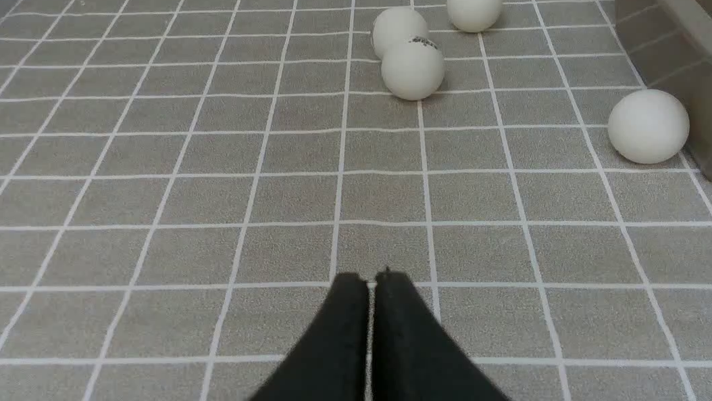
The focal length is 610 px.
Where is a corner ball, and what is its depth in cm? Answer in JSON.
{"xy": [647, 126], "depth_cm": 33.5}
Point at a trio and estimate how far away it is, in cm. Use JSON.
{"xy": [413, 68], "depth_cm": 38.8}
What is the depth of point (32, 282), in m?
0.291
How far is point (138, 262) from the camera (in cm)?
30.1
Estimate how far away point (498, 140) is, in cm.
36.8
